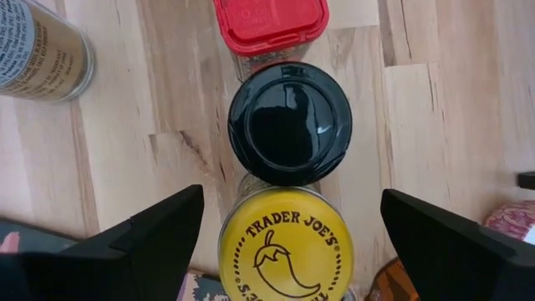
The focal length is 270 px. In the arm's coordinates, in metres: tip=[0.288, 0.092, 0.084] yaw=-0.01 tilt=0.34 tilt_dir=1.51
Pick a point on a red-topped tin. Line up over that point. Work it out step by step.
Red-topped tin: at (270, 28)
Where the gripper would land: (295, 198)
Error right in the image ≈ -0.011 m
Error up in the image ≈ 0.071 m
Image right, in the arm's axes = (cos(yaw), sin(yaw)) = (cos(-0.01), sin(-0.01)) = (1.000, -0.010)
Image up, in the arm's axes = (-sin(yaw), cos(yaw)) = (0.010, 1.000)
Move = error right × image right + error up × image up = -0.011 × (1.000, -0.010) + 0.071 × (0.010, 1.000) = (-0.010, 0.071) m
Goal = tip + move = (0.288, 0.092) + (-0.010, 0.071) = (0.278, 0.163) m
Distance to move = √((-0.010)² + 0.071²) = 0.072 m
Lined up before the move (within 0.02 m)? 0.072 ≥ 0.02, so no
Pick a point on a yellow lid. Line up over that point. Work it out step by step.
Yellow lid: at (287, 245)
Where the gripper would land: (295, 198)
Error right in the image ≈ -0.005 m
Error up in the image ≈ -0.013 m
Image right, in the arm's axes = (cos(yaw), sin(yaw)) = (cos(-0.01), sin(-0.01)) = (1.000, -0.010)
Image up, in the arm's axes = (-sin(yaw), cos(yaw)) = (0.010, 1.000)
Move = error right × image right + error up × image up = -0.005 × (1.000, -0.010) + (-0.013) × (0.010, 1.000) = (-0.005, -0.013) m
Goal = tip + move = (0.288, 0.092) + (-0.005, -0.013) = (0.283, 0.079) m
Distance to move = √((-0.005)² + (-0.013)²) = 0.014 m
Lined up before the move (within 0.02 m)? 0.014 < 0.02, so yes
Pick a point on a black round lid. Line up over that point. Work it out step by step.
Black round lid: at (290, 121)
Where the gripper would land: (295, 198)
Error right in the image ≈ -0.003 m
Error up in the image ≈ 0.029 m
Image right, in the arm's axes = (cos(yaw), sin(yaw)) = (cos(-0.01), sin(-0.01)) = (1.000, -0.010)
Image up, in the arm's axes = (-sin(yaw), cos(yaw)) = (0.010, 1.000)
Move = error right × image right + error up × image up = -0.003 × (1.000, -0.010) + 0.029 × (0.010, 1.000) = (-0.003, 0.029) m
Goal = tip + move = (0.288, 0.092) + (-0.003, 0.029) = (0.285, 0.121) m
Distance to move = √((-0.003)² + 0.029²) = 0.029 m
Lined up before the move (within 0.02 m)? 0.029 ≥ 0.02, so no
